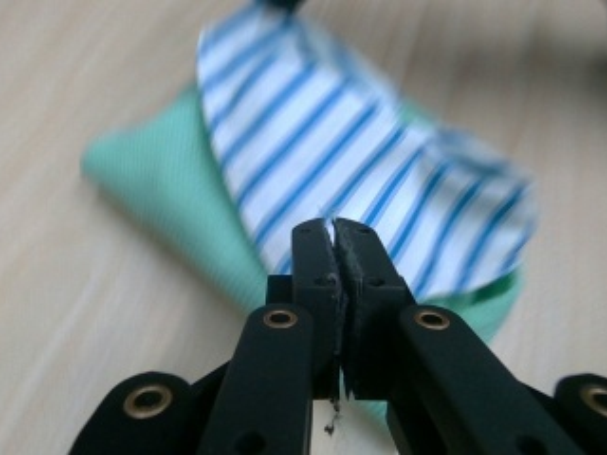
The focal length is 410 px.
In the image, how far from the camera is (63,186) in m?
0.175

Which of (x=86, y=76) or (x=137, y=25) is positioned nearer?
(x=86, y=76)

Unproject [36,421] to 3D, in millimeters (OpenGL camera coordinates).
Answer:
(-88, -64, -133)

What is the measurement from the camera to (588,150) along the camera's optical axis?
0.232m

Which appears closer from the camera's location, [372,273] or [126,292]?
[372,273]

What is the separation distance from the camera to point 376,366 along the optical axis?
79 mm

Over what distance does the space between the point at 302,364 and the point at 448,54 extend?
0.814 feet

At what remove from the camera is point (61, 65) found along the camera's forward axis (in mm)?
207

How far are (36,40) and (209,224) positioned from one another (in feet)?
0.508

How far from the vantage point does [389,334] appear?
77 mm

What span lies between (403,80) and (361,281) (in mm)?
190

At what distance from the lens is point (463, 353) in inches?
2.47

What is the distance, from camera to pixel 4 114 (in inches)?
7.41

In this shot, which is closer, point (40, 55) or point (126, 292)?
point (126, 292)

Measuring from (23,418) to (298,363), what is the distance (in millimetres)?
124

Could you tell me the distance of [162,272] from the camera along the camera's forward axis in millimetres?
163

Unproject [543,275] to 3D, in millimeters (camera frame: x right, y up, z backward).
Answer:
(109, -22, -189)

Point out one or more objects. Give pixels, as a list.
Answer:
- striped cloth (348, 143)
